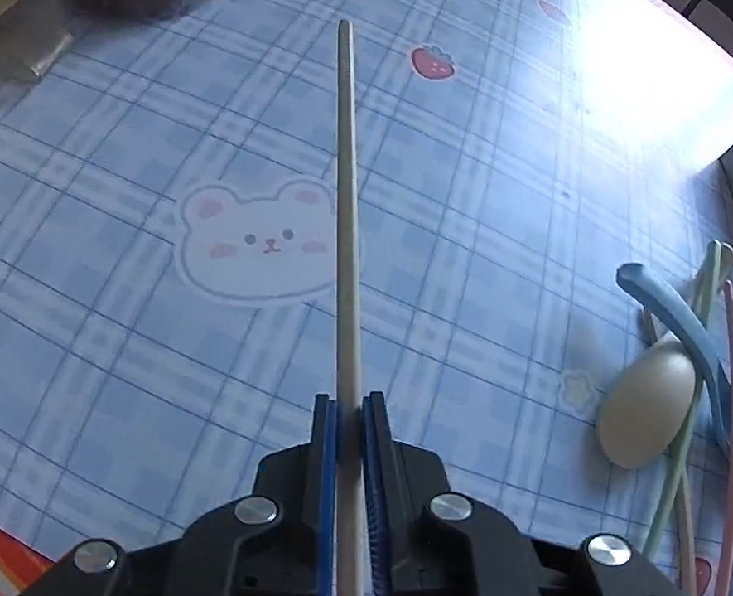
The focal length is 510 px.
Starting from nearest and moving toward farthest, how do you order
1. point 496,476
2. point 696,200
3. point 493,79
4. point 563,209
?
point 496,476 < point 563,209 < point 493,79 < point 696,200

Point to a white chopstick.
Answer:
(346, 218)

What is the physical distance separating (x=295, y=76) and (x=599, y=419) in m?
0.200

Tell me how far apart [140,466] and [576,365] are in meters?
0.170

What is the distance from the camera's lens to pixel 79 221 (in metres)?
0.162

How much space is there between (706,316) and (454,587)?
0.711 feet

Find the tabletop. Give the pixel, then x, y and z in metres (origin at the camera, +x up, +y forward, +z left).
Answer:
(79,269), at (0.009, 0.156, 0.099)

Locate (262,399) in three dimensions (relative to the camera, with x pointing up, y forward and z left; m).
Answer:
(-0.033, 0.160, 0.033)

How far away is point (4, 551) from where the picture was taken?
11.4 cm

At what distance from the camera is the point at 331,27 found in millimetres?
241

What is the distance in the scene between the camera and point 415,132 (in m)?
0.225

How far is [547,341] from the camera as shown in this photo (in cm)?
20.2

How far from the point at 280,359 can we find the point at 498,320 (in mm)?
88

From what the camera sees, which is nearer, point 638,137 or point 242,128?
point 242,128

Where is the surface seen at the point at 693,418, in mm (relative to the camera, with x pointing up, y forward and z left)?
(-55, 192, -149)

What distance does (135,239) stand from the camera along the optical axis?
0.547 feet

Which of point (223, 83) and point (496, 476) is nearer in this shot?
point (496, 476)

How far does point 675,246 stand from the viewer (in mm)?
257

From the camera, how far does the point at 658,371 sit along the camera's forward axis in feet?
0.609
